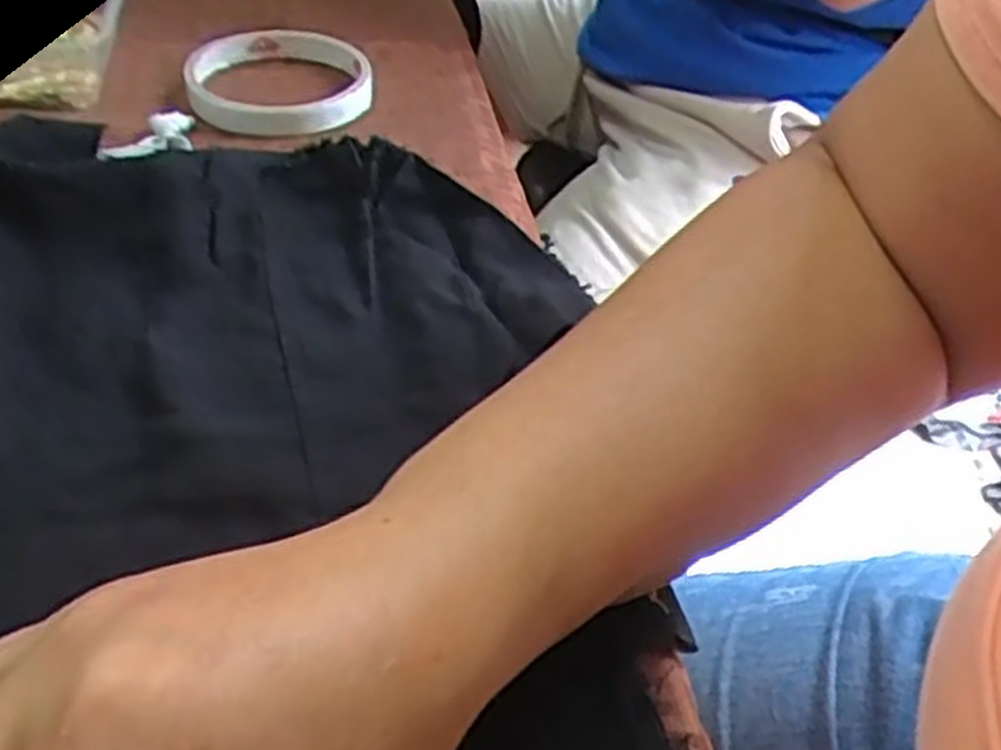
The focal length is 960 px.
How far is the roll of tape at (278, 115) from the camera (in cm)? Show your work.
Edge pixels: (184, 83), (373, 83)
True size ≈ 8.9 cm
Size in the image = 373 - 184 = 189 px
Distance = focal length * true size / size in the image = 960 * 8.9 / 189 = 45.2 cm
